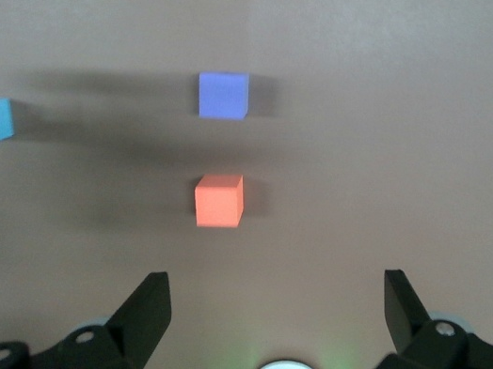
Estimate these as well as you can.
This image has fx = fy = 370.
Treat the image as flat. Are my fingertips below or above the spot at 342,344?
Above
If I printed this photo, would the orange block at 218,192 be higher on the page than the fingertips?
Yes
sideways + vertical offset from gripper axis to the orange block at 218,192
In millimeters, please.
108 mm to the left, 54 mm down
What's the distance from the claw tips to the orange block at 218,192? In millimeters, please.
389 mm
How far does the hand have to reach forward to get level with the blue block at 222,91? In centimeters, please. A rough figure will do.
35 cm
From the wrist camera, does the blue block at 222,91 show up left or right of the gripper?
Left
